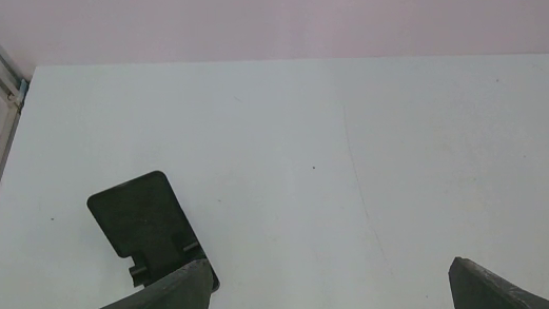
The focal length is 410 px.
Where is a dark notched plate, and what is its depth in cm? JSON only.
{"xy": [138, 214], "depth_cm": 36.8}
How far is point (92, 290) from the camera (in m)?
0.429
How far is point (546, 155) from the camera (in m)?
0.568
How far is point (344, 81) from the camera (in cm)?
60.4
